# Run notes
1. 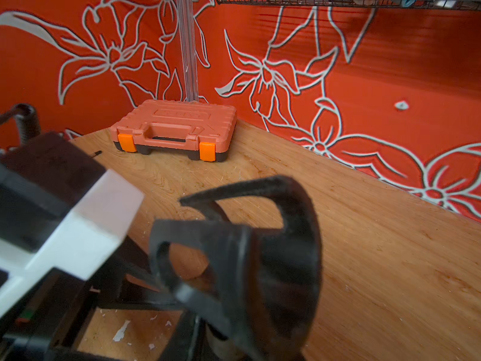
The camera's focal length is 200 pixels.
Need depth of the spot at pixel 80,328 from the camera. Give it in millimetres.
131
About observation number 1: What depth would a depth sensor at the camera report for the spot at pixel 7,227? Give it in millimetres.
68
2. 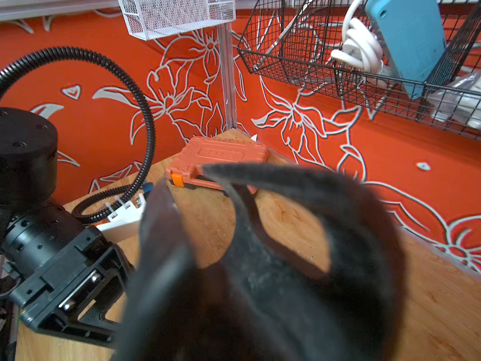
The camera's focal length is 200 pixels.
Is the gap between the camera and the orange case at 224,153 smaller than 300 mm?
No.
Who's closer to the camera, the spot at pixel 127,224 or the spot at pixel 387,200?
spot at pixel 127,224
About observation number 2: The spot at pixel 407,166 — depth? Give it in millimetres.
434
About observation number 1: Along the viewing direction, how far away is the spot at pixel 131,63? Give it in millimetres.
583
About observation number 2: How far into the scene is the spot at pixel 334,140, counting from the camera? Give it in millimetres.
542
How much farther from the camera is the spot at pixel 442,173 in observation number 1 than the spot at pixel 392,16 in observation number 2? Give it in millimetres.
167
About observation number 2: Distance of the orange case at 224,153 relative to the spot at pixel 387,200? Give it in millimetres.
434
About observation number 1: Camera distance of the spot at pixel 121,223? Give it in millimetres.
81
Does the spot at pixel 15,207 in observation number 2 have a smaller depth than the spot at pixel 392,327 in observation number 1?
Yes.
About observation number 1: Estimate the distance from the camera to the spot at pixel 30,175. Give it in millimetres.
64
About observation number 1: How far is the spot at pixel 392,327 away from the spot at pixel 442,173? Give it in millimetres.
309
